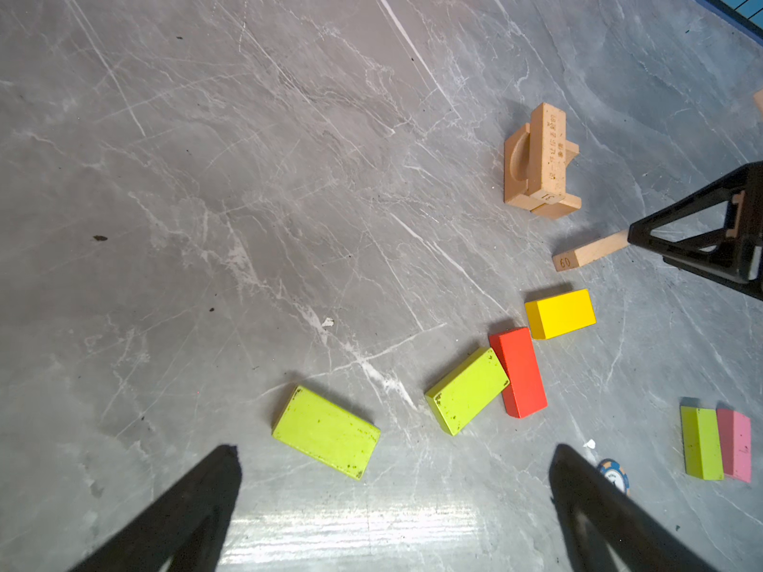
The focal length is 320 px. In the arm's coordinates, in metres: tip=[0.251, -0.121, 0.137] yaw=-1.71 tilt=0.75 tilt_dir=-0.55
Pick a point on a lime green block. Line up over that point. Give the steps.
Lime green block: pixel (315, 427)
Spot straight below the gripper: (327, 407)
Gap right in the picture ≈ -0.006 m
Gap up in the picture ≈ -0.011 m
Picture right, in the arm's axes = (cos(yaw), sin(yaw)) = (cos(-1.71), sin(-1.71)) = (-0.139, -0.990)
Picture up, in the arm's axes = (-sin(yaw), cos(yaw)) = (0.990, -0.139)
Move = gap right * picture right + gap up * picture up = -0.006 * (-0.139, -0.990) + (-0.011) * (0.990, -0.139) = (-0.010, 0.007) m
Goal = tip + move = (0.251, -0.121) + (-0.010, 0.007) = (0.241, -0.114) m
Distance to move = sqrt((-0.010)^2 + 0.007^2) = 0.012 m
Lined up already (within 0.02 m)? 0.012 < 0.02, so yes
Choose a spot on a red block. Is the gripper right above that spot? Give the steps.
Red block: pixel (512, 344)
Spot straight below the gripper: (327, 407)
Gap right in the picture ≈ 0.141 m
Gap up in the picture ≈ 0.036 m
Picture right, in the arm's axes = (cos(yaw), sin(yaw)) = (cos(-1.71), sin(-1.71)) = (-0.139, -0.990)
Picture up, in the arm's axes = (-sin(yaw), cos(yaw)) = (0.990, -0.139)
Move = gap right * picture right + gap up * picture up = 0.141 * (-0.139, -0.990) + 0.036 * (0.990, -0.139) = (0.016, -0.145) m
Goal = tip + move = (0.251, -0.121) + (0.016, -0.145) = (0.267, -0.266) m
Distance to move = sqrt(0.016^2 + (-0.145)^2) = 0.146 m
Lined up (within 0.02 m)? 0.146 >= 0.02, so no
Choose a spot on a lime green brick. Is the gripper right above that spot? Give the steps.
Lime green brick: pixel (700, 420)
Spot straight below the gripper: (327, 407)
Gap right in the picture ≈ 0.360 m
Gap up in the picture ≈ -0.031 m
Picture right, in the arm's axes = (cos(yaw), sin(yaw)) = (cos(-1.71), sin(-1.71)) = (-0.139, -0.990)
Picture up, in the arm's axes = (-sin(yaw), cos(yaw)) = (0.990, -0.139)
Move = gap right * picture right + gap up * picture up = 0.360 * (-0.139, -0.990) + (-0.031) * (0.990, -0.139) = (-0.081, -0.352) m
Goal = tip + move = (0.251, -0.121) + (-0.081, -0.352) = (0.170, -0.473) m
Distance to move = sqrt((-0.081)^2 + (-0.352)^2) = 0.361 m
Lined up (within 0.02 m)? 0.361 >= 0.02, so no
